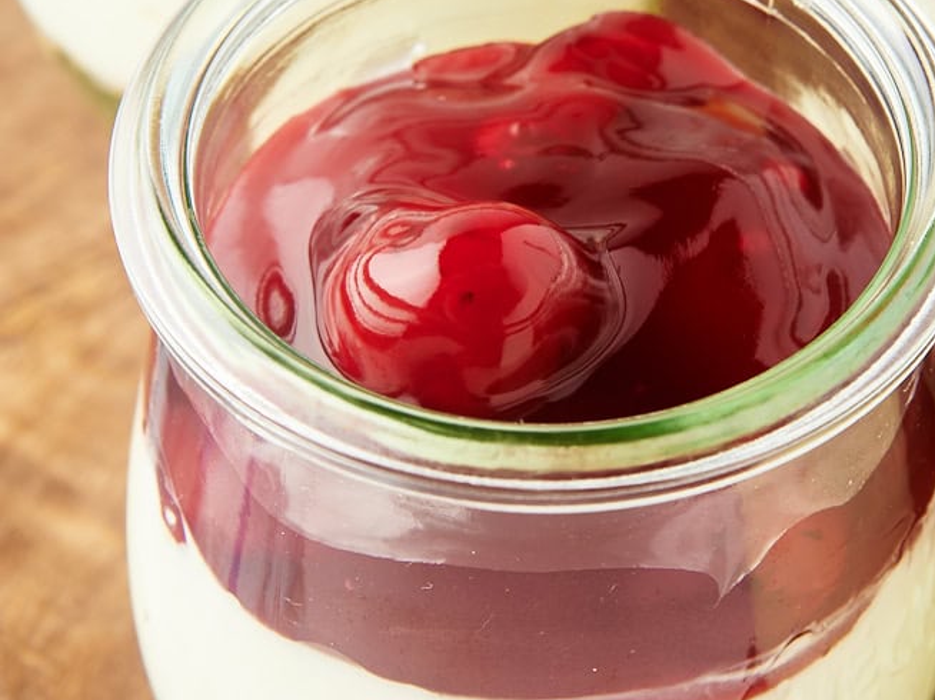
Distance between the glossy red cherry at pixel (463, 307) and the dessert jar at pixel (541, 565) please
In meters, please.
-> 0.02 meters
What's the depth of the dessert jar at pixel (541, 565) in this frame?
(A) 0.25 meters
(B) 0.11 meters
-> A
